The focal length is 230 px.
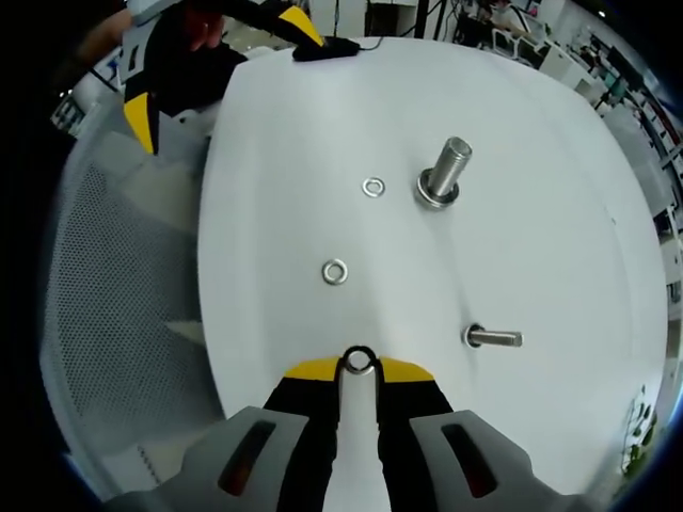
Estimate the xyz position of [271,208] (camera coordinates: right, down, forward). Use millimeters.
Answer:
(-67, -46, 187)

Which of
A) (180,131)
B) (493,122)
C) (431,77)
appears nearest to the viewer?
(180,131)

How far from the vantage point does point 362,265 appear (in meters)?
0.170

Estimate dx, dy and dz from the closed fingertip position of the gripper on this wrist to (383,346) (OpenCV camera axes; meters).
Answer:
(0.021, 0.000, 0.029)

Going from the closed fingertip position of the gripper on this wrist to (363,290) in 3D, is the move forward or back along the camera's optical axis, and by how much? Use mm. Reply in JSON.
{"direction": "forward", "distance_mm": 40}

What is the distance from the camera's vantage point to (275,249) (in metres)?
0.177

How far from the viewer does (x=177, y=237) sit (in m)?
0.179

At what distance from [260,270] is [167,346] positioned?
0.372 feet

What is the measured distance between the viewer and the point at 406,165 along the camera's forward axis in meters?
0.192

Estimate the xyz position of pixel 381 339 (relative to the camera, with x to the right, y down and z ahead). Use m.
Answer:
(0.024, 0.057, 0.156)

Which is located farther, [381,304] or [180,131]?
[180,131]

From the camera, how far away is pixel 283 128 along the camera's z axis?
0.701 ft

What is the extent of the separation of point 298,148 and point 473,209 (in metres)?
0.177

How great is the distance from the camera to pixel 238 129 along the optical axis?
8.66 inches

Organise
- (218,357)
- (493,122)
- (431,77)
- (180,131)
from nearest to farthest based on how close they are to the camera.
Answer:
(218,357) → (180,131) → (493,122) → (431,77)

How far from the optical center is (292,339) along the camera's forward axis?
6.23 inches

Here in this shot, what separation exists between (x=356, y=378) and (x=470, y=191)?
18.8 centimetres

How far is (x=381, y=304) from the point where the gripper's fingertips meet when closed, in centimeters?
5.1

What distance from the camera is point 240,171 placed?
20.1 centimetres

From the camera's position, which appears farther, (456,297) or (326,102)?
(326,102)

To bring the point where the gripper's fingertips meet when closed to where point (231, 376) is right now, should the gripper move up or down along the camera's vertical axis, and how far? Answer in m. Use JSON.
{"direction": "down", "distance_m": 0.033}

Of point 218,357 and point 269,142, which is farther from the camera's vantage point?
point 269,142

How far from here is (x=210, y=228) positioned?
0.186 m

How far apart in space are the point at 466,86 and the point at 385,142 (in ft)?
0.687

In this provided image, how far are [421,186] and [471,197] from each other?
57 mm

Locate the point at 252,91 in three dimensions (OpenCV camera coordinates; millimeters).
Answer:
(-144, -253, 244)

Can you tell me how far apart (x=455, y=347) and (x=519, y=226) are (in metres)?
0.132
